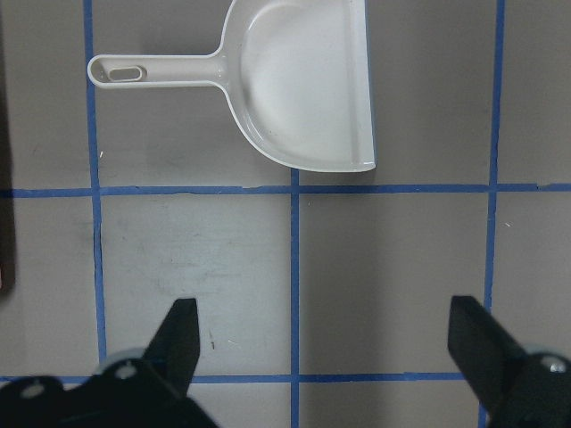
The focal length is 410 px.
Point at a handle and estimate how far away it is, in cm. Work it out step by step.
Pixel: (110, 71)
Endpoints: (87, 71), (226, 69)
Span in the image = √((226 − 87)² + (71 − 69)²) = 139 px
True span ≈ 13.7 cm
Depth = focal length × true span / span in the image = 410 × 13.7 / 139 = 40.4 cm
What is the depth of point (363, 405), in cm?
50.6
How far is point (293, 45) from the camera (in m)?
0.462
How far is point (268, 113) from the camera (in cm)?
46.5
